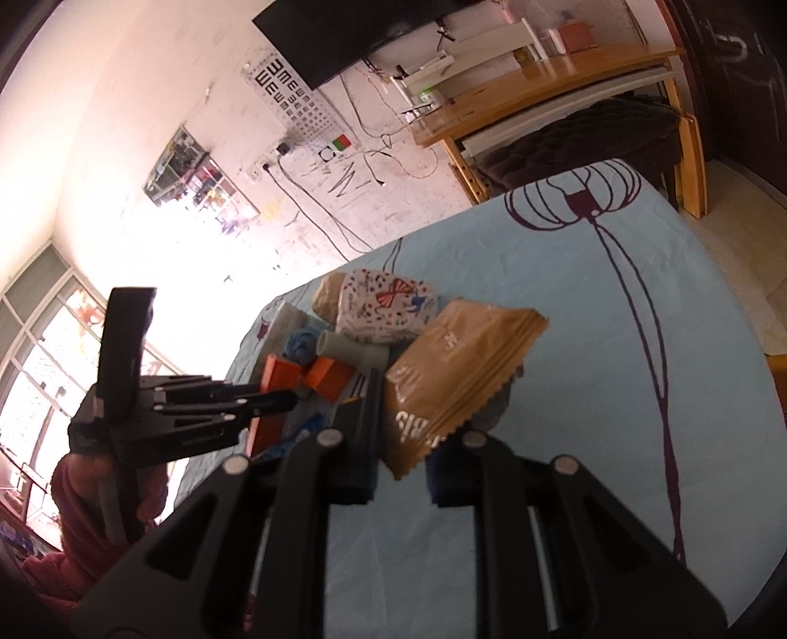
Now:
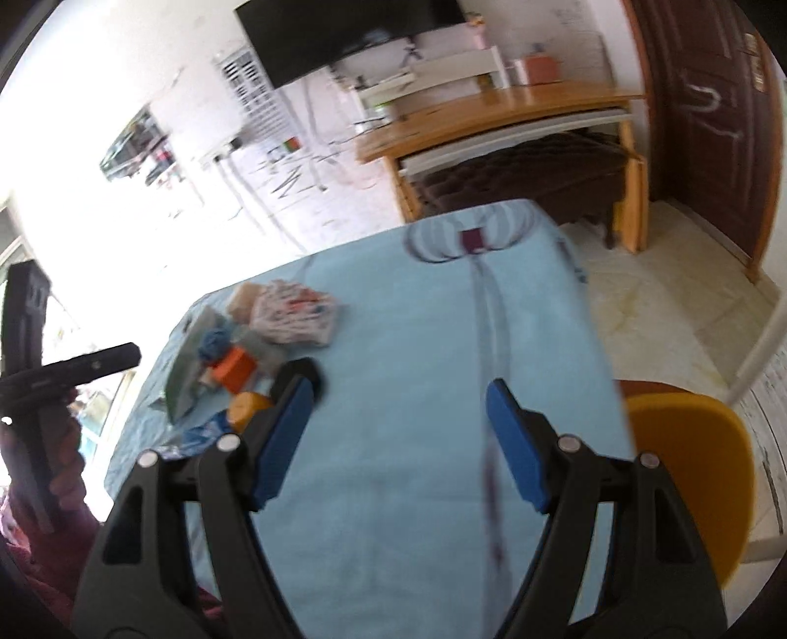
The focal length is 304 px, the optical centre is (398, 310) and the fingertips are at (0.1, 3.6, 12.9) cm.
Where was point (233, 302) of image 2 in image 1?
[320, 296]
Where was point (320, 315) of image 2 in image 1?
[419, 308]
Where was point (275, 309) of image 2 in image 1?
[362, 304]
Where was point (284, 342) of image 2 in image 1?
[381, 341]
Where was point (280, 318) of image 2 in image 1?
[369, 313]
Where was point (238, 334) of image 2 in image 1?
[328, 334]
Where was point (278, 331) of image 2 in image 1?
[371, 329]
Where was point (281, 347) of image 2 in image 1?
[379, 347]
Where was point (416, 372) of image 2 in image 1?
[568, 352]
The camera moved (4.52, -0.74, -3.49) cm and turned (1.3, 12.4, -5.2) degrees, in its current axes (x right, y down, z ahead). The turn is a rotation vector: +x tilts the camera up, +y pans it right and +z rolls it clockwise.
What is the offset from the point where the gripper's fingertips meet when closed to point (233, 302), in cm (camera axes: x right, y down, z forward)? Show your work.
In image 1: (320, 296)
Lens distortion: too large to triangulate
Depth by eye ≈ 28.8 cm
Right of the camera ≈ -17.4 cm
Down from the camera ≈ -0.9 cm
From the fingertips = (right, down, depth) − fingertips = (-17.4, -0.9, 28.8) − (0.1, 3.6, 12.9) = (-17.5, -4.5, 15.9) cm
Would the fingertips close on that exact spot? no
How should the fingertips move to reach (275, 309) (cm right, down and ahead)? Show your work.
In image 1: (362, 304)
Lens distortion: too large to triangulate
Depth by eye ≈ 26.3 cm
Right of the camera ≈ -11.3 cm
Down from the camera ≈ 0.0 cm
From the fingertips = (right, down, depth) − fingertips = (-11.3, 0.0, 26.3) − (0.1, 3.6, 12.9) = (-11.4, -3.6, 13.4) cm
Would the fingertips close on that exact spot? no
